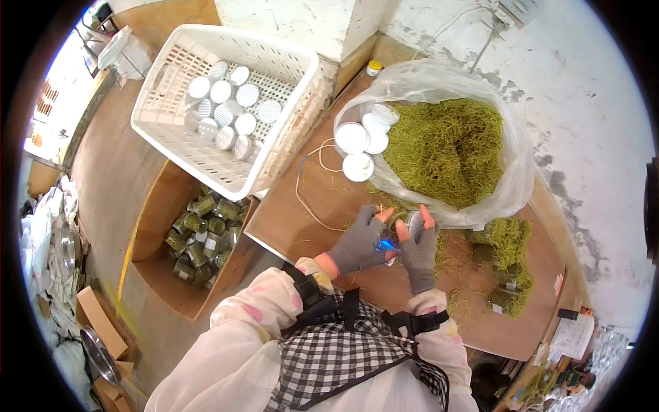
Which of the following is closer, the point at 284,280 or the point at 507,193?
the point at 284,280

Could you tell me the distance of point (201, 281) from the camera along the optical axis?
3.067ft

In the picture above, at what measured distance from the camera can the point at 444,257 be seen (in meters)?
0.609

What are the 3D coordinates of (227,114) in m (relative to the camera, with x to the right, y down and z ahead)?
(-0.395, -0.338, 0.607)

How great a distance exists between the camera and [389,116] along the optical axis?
560mm

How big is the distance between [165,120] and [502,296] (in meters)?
1.411

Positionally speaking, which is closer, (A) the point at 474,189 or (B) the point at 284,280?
(B) the point at 284,280

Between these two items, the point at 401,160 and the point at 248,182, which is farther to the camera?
the point at 401,160

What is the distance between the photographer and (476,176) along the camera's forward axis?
23.65 inches

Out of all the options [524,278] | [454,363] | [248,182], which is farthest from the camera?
[524,278]

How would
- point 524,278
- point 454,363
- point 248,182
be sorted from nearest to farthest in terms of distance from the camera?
point 454,363, point 248,182, point 524,278

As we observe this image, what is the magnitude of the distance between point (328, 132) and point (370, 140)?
124mm

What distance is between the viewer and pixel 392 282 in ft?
1.900

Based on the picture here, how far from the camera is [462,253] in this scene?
62.7cm

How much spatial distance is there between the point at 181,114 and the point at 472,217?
1111 mm

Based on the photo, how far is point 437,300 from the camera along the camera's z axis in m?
0.332

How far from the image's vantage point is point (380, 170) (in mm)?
578

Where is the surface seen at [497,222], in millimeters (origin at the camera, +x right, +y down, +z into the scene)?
(471, 35, 508)

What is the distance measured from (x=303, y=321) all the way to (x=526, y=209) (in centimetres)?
110.8

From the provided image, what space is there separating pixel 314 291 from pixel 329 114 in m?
0.508

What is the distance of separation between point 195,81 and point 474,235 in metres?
1.115

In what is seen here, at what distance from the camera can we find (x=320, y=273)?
349mm

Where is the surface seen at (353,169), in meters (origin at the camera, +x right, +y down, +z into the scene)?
(0.034, -0.113, 0.566)
